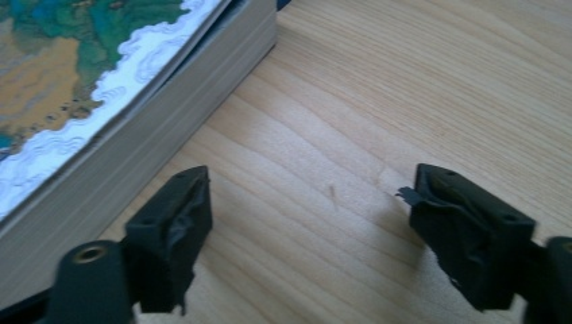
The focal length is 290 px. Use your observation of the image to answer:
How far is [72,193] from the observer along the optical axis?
83mm

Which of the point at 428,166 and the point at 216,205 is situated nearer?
the point at 428,166

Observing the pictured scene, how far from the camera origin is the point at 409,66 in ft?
0.445

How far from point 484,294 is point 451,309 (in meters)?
0.034

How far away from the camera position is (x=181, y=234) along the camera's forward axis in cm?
6.8

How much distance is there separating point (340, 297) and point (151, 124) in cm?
8.3

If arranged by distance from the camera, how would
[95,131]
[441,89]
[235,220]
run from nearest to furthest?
[95,131] < [235,220] < [441,89]

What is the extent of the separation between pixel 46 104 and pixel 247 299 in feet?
0.277

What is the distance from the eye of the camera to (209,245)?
0.101 meters

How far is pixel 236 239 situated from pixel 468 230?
69 mm

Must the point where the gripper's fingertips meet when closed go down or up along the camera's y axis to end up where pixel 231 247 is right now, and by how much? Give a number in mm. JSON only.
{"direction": "down", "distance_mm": 21}

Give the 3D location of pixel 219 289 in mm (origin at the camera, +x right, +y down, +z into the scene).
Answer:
(-21, 41, 95)

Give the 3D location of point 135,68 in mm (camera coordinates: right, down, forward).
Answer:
(-46, -29, 90)

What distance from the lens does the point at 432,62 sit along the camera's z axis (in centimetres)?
13.7

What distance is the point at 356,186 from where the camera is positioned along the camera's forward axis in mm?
110

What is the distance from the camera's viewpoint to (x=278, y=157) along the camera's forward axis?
0.378 feet

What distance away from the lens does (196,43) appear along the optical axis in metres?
0.097

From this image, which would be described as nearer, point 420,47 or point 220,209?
point 220,209

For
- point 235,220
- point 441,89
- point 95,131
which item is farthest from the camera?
point 441,89

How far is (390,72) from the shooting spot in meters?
0.134

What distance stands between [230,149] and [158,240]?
0.200 feet

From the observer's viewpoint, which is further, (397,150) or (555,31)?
(555,31)

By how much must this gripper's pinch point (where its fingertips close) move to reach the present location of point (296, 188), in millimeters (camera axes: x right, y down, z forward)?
(-5, 1, -3)

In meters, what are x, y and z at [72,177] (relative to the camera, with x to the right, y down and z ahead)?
(-0.058, 0.004, 0.080)

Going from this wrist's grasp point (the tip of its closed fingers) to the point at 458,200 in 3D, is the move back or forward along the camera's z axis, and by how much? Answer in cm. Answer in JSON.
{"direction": "back", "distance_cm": 4.1}

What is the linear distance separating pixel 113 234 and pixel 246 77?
0.082 m

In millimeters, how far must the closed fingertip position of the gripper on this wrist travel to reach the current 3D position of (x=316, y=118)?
29
